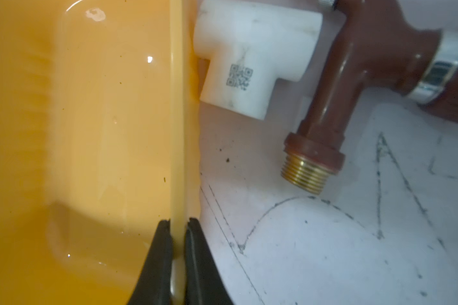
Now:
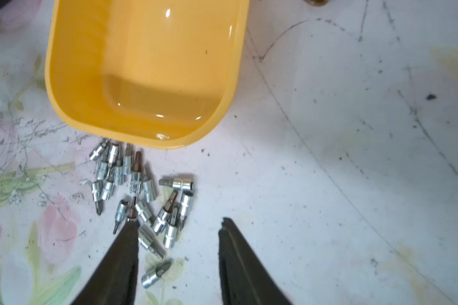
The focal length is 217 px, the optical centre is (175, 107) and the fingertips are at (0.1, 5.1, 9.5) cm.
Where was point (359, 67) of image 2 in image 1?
[388, 282]
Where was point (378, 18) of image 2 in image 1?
[401, 203]
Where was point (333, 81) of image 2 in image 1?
[352, 299]
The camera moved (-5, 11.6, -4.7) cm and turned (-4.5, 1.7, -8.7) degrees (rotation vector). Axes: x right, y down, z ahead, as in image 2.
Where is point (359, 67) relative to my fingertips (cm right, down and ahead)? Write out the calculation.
Match in image 1: (388, 282)
Lens distortion: small
Corrected for the turn = (388, 282) rotated by (4.5, -1.7, 8.7) degrees = (339, 278)
Parallax in y = 278 − 67 = 211 px
Pixels from centre = 278 − 107 = 171 px
Depth = (focal length × move down − pixels from centre × move ahead) ÷ parallax = (217 × 11.6 − 171 × (-4.7)) ÷ 211 = (2517.2 − (-803.7)) ÷ 211 = 3320.9 ÷ 211 = 15.7 cm
Right of the camera ≈ 13.3 cm
Down from the camera ≈ -2.6 cm
From the fingertips = (right, down, depth) − fingertips = (13.3, -2.6, 15.7) − (0.1, 5.1, 9.5) = (13.2, -7.7, 6.2) cm
Between the fingers? no
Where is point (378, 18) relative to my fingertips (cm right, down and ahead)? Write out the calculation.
Match in image 1: (401, 203)
Lens distortion: small
Corrected for the turn = (401, 203) rotated by (4.5, -1.7, 8.7) degrees = (366, 211)
Parallax in y = 211 − 18 = 193 px
Pixels from centre = 211 − 107 = 104 px
Depth = (focal length × move down − pixels from centre × move ahead) ÷ parallax = (217 × 11.6 − 104 × (-4.7)) ÷ 193 = (2517.2 − (-488.8)) ÷ 193 = 3006 ÷ 193 = 15.6 cm
Right of the camera ≈ 14.6 cm
Down from the camera ≈ -6.0 cm
From the fingertips = (right, down, depth) − fingertips = (14.6, -6.0, 15.6) − (0.1, 5.1, 9.5) = (14.5, -11.1, 6.1) cm
Between the fingers? no
